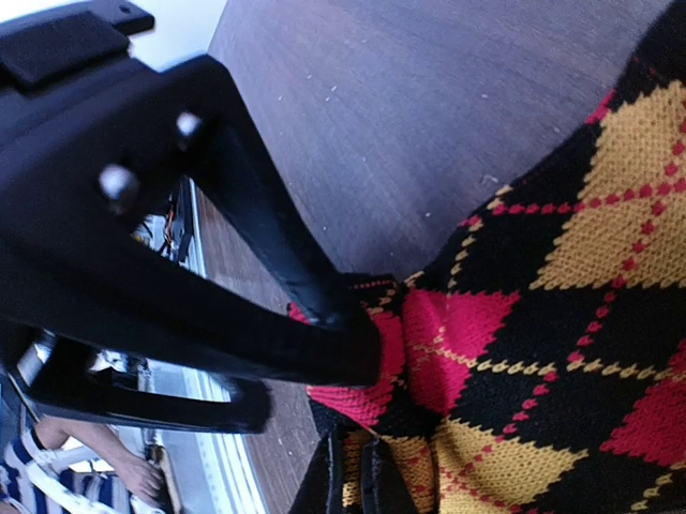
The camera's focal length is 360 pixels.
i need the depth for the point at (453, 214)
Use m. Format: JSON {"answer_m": 0.093}
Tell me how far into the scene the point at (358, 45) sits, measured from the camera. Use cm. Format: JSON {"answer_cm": 13.3}
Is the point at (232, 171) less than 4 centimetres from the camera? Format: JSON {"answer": false}
